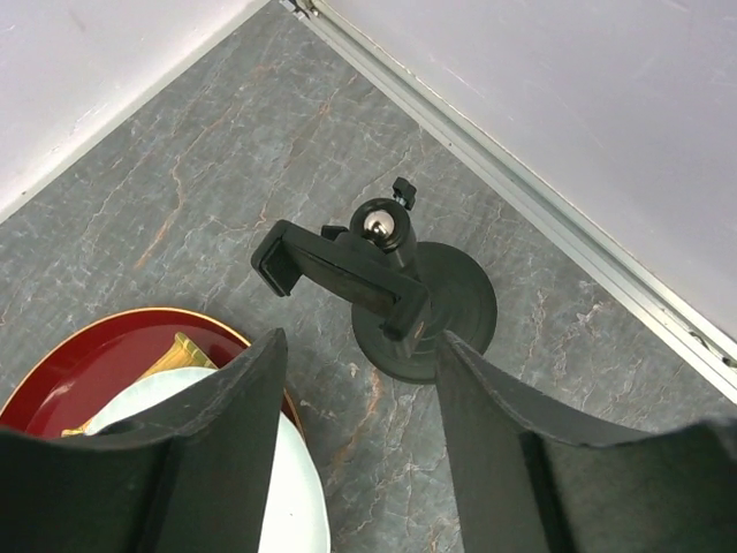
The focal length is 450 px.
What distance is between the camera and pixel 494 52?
0.324m

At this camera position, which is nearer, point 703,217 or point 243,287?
point 703,217

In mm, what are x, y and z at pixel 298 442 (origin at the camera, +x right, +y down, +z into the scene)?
(-42, 102, 277)

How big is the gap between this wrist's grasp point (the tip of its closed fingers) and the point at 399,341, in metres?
0.023

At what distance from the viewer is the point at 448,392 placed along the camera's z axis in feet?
0.412

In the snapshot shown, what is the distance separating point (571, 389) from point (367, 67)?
34.9 cm

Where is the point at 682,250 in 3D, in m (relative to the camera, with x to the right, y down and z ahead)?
(0.216, -0.018, 0.305)

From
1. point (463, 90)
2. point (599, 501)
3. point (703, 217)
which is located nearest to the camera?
point (599, 501)

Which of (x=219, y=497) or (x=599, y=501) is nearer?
(x=599, y=501)

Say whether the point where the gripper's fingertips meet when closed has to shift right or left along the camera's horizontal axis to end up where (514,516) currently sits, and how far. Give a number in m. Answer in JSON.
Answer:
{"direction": "right", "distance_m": 0.026}

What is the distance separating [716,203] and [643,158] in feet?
0.158

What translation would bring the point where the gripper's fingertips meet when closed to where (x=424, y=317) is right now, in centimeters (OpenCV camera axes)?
(2.4, -0.5, 2.5)

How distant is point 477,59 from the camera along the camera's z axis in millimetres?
347

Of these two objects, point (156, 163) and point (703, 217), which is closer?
point (703, 217)

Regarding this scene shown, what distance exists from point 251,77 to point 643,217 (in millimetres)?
392

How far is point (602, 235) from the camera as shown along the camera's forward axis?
0.347 meters

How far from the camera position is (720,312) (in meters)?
0.309

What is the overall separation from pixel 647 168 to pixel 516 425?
0.272m

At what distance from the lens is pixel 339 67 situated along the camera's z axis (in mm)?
451

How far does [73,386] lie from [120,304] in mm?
83

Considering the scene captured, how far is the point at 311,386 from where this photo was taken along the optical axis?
361mm

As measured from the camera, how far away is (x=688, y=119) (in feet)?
0.763

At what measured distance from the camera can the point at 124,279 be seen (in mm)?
432

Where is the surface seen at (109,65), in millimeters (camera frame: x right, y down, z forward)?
(-277, -229, 480)

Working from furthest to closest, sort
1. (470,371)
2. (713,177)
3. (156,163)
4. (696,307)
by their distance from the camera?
(156,163)
(696,307)
(713,177)
(470,371)

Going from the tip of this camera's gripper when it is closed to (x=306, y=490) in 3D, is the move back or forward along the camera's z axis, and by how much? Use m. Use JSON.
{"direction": "forward", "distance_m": 0.122}

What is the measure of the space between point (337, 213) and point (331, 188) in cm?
2.7
